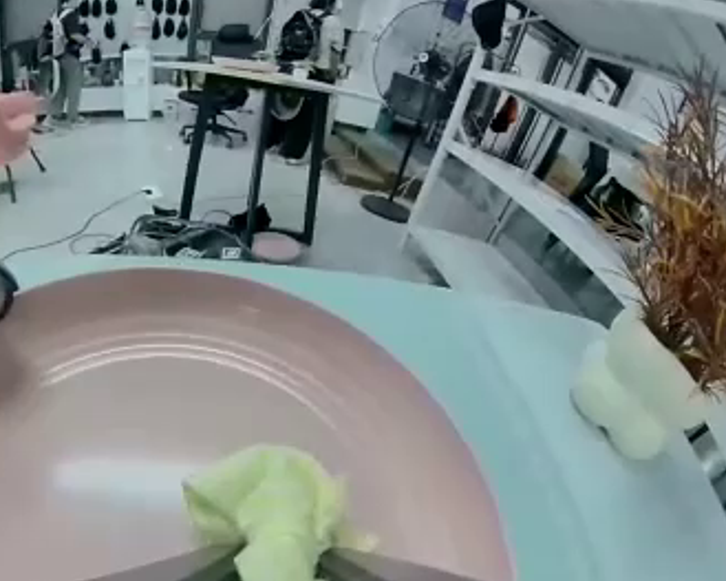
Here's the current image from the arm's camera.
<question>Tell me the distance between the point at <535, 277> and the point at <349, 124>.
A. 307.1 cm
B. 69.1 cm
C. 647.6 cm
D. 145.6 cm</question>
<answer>A.</answer>
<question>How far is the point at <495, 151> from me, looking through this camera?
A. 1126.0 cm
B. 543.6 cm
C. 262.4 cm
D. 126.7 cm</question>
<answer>B.</answer>
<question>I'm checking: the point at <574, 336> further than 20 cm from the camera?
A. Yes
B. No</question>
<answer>A.</answer>
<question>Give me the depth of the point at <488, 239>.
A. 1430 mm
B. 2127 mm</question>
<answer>B.</answer>
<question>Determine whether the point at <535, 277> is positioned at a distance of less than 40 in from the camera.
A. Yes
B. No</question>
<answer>B.</answer>
